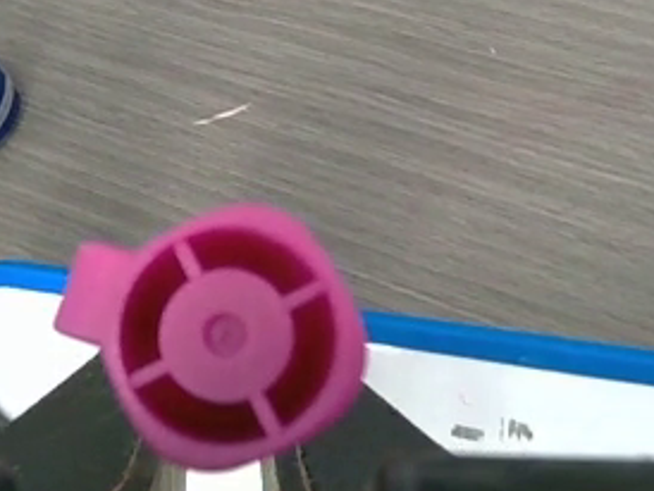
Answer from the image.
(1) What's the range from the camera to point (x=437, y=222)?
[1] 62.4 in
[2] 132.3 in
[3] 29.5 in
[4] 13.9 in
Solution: 4
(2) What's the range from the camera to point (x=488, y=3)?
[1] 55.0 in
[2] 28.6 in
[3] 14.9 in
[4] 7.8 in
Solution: 3
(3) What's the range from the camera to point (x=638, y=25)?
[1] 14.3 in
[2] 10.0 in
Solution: 1
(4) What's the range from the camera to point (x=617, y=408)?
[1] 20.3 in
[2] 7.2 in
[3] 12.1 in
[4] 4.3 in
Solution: 2
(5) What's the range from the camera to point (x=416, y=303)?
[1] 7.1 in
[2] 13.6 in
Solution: 2
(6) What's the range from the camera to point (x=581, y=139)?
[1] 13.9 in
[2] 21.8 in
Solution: 1
